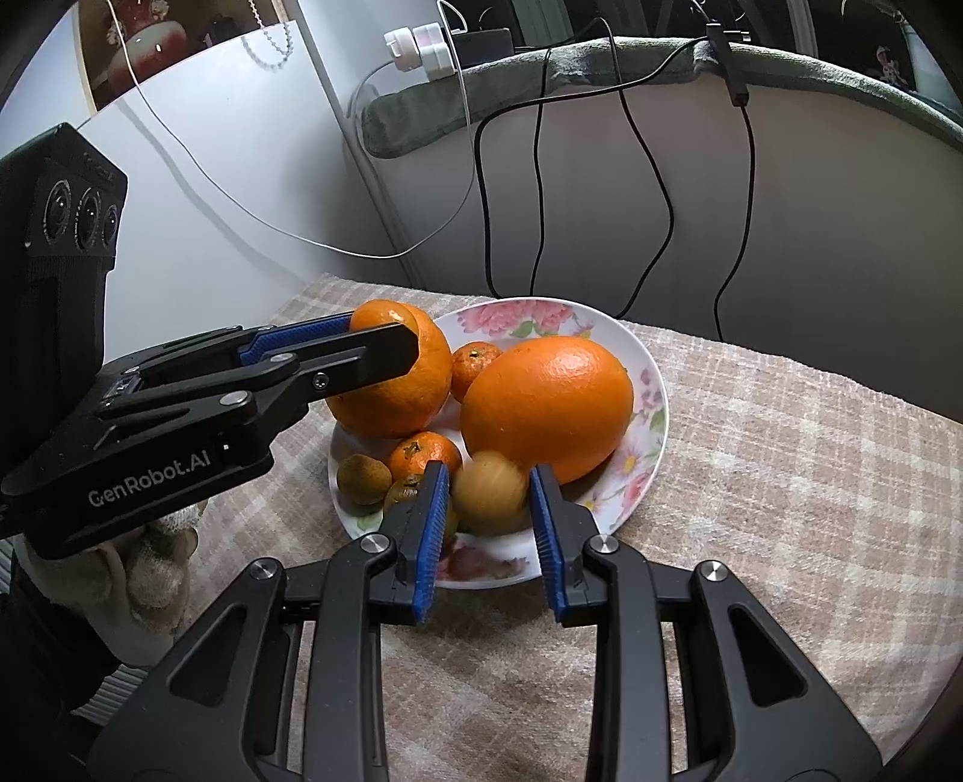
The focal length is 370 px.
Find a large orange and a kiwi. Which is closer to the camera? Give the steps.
Large orange: pixel (553, 400), depth ≈ 13.3 cm
Kiwi: pixel (362, 476), depth ≈ 15.9 cm
Compare the depths: 13.3 < 15.9
Answer: large orange
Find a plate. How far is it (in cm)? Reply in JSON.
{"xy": [613, 489], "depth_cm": 14.1}
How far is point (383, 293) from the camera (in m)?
0.365
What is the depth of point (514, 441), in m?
0.136
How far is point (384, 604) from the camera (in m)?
0.063
